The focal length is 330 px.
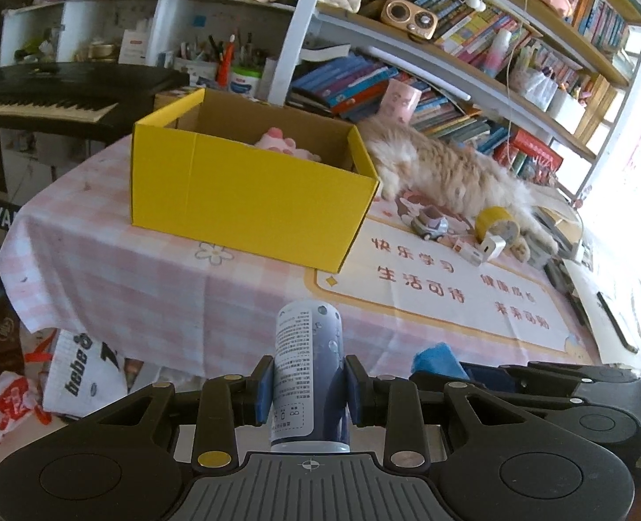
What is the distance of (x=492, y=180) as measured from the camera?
653 mm

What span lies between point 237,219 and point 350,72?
65.4 cm

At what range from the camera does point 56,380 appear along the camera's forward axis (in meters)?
0.589

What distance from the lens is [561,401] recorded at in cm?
11.5

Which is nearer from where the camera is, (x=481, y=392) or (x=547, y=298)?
(x=481, y=392)

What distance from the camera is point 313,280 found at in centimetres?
34.2

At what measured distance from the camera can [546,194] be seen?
2.451 feet

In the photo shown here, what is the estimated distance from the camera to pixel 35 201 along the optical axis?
28.6 centimetres

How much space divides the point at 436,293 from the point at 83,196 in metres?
0.460

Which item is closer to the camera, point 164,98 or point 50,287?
point 50,287

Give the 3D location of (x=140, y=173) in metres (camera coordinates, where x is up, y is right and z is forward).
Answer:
(0.087, -0.172, 0.276)

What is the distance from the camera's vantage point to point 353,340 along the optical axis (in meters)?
0.333

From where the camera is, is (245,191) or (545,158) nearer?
(245,191)

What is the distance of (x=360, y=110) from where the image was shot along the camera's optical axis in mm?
808

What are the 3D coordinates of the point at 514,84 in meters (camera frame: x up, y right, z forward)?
(0.473, 0.511, 0.671)

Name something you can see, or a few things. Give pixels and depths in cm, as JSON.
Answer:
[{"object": "spray can", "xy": [309, 372], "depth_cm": 12.0}]

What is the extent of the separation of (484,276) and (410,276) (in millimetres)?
169

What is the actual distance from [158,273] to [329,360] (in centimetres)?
24.4
